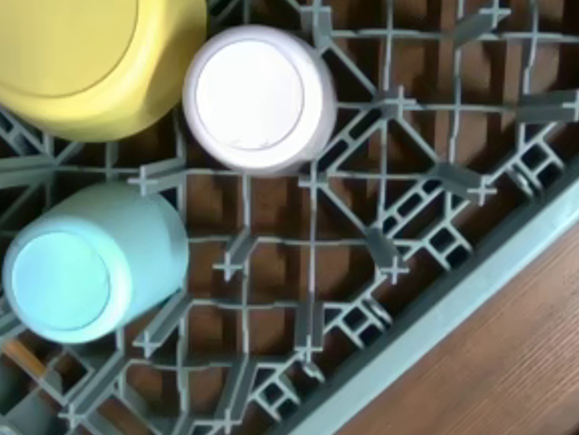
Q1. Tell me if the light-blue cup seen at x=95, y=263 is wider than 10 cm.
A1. No

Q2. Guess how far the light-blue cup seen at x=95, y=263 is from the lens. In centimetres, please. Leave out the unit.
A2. 27.8

